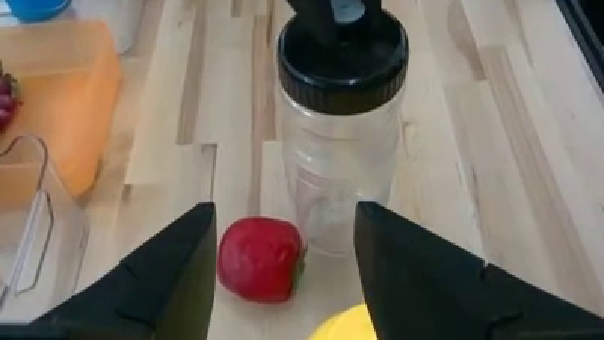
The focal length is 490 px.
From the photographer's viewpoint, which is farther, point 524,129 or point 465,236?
point 524,129

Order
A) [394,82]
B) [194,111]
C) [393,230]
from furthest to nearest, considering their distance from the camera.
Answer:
1. [194,111]
2. [394,82]
3. [393,230]

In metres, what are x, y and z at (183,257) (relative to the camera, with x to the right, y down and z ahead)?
(-0.019, 0.014, 0.076)

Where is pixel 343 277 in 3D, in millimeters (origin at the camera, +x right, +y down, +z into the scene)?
(31, 83, 397)

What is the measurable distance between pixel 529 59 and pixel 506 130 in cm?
9.6

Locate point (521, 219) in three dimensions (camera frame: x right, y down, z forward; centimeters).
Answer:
(17.4, 3.9, 41.7)

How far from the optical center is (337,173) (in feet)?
0.959

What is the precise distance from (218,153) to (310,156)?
0.201 metres

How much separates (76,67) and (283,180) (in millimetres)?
286

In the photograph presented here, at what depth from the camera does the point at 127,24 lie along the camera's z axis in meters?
0.575

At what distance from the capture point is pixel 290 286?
36.9cm

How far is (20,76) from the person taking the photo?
1.748ft

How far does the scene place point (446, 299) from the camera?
0.073 m

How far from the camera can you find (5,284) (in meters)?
0.401

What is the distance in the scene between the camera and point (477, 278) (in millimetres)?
75

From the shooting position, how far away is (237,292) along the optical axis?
35.8 cm

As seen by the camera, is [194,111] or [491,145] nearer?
[491,145]

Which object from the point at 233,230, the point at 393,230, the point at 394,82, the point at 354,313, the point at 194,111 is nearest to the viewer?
the point at 393,230

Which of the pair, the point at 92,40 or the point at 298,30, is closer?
the point at 298,30

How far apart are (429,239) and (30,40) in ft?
1.794

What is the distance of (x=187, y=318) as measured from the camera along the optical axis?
2.93 inches

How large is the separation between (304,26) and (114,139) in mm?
307

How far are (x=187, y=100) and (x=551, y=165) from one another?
0.345 m
